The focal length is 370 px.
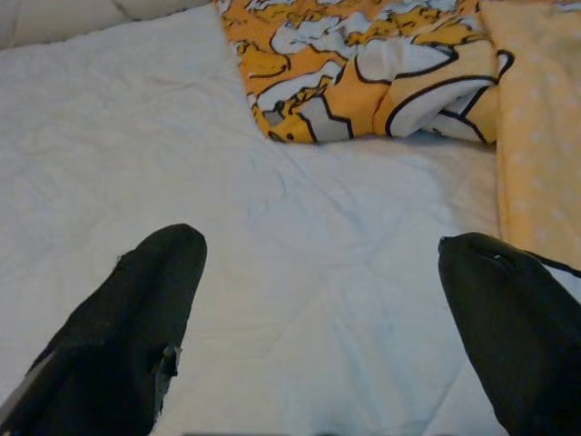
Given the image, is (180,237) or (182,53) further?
(182,53)

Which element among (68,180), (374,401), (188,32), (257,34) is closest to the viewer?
(374,401)

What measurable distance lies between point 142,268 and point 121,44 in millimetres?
948

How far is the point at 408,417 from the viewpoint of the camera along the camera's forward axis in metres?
0.234

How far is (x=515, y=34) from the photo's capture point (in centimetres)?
35.8

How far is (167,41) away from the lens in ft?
2.670

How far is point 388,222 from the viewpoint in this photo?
33.4 centimetres

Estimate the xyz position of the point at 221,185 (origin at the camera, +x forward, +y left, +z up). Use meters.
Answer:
(0.409, 0.080, 0.035)

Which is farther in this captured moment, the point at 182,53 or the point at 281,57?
the point at 182,53

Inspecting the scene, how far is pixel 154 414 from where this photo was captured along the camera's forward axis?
0.231ft

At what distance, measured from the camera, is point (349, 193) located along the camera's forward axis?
0.371m

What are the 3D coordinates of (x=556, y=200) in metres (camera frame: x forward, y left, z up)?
(0.274, -0.195, 0.013)

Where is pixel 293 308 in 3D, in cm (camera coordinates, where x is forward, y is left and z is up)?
(28.7, 0.0, -7.0)

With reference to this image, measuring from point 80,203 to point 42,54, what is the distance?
686 millimetres

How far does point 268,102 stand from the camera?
0.515 m

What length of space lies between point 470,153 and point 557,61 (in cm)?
10.6

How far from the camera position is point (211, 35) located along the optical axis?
0.792 meters

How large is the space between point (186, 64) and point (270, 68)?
197 millimetres

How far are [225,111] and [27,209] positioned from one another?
27.8 centimetres

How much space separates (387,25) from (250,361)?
0.613m

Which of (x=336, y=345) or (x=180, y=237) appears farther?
(x=336, y=345)

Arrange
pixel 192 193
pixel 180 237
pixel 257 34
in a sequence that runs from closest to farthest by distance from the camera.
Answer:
pixel 180 237, pixel 192 193, pixel 257 34

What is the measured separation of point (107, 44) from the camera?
33.98 inches
